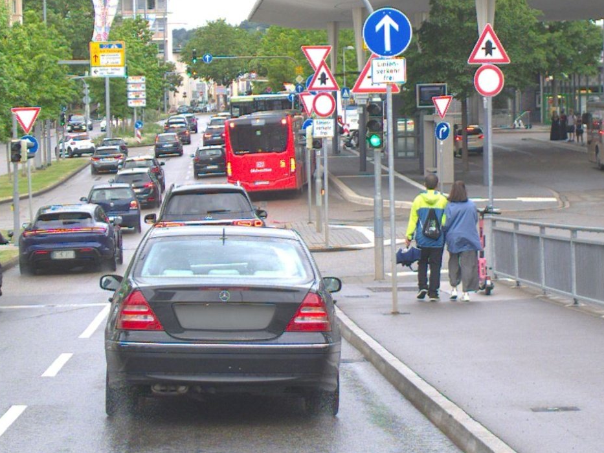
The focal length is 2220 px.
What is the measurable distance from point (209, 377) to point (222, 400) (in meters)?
0.57

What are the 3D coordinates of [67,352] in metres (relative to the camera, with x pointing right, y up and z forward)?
(-2.48, -1.32, 23.33)

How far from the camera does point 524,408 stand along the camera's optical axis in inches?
610

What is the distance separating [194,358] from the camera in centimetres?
1482

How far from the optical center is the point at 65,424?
15.6 meters

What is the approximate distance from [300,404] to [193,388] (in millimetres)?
1191

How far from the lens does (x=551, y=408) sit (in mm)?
15261

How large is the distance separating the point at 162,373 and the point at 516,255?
20806 mm

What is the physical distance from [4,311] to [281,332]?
704 inches

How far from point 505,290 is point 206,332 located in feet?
54.8

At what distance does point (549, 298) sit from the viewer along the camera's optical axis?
3023cm

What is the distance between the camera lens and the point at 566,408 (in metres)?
15.2

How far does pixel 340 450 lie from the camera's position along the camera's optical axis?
14.3 m

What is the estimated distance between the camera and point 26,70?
52.7 metres

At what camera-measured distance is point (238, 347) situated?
14.8 m

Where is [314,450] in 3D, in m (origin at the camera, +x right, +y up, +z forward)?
(0.08, -1.40, 13.97)

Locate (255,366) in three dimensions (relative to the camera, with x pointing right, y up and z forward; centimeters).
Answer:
(-31, -93, 1488)

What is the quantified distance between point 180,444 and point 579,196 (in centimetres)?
6028
